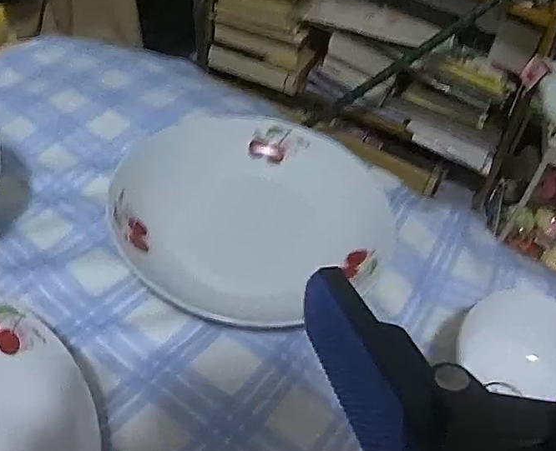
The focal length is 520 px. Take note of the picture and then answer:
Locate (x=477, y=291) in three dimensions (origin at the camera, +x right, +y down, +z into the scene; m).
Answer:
(0.140, 0.049, 0.339)

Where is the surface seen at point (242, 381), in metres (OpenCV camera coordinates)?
(-0.015, 0.082, 0.264)

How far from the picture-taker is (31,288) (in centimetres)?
27.2

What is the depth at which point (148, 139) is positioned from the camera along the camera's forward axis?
35.2 centimetres

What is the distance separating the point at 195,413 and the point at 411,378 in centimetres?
18.9

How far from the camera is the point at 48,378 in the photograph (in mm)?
239

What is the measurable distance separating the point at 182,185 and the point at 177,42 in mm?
855

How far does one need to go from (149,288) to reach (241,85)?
2.796 ft

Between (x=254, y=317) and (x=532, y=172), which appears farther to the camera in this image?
(x=532, y=172)

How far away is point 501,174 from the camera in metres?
0.987

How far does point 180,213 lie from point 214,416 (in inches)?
5.79

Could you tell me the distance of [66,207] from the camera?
0.324 metres

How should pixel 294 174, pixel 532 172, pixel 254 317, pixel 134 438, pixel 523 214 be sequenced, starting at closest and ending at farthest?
pixel 134 438 → pixel 254 317 → pixel 294 174 → pixel 523 214 → pixel 532 172

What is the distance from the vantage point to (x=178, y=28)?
108.9cm

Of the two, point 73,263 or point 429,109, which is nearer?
point 73,263

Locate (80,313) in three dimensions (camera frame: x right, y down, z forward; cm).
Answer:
(-10.8, 5.2, 27.2)

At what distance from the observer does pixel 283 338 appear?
287mm

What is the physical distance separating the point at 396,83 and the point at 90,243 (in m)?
0.828

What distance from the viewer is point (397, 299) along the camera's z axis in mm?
324

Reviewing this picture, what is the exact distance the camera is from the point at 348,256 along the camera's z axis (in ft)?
1.114

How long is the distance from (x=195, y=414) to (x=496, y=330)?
0.178 metres

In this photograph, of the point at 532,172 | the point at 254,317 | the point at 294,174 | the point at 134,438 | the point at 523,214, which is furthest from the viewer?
the point at 532,172

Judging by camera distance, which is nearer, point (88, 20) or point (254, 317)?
point (254, 317)
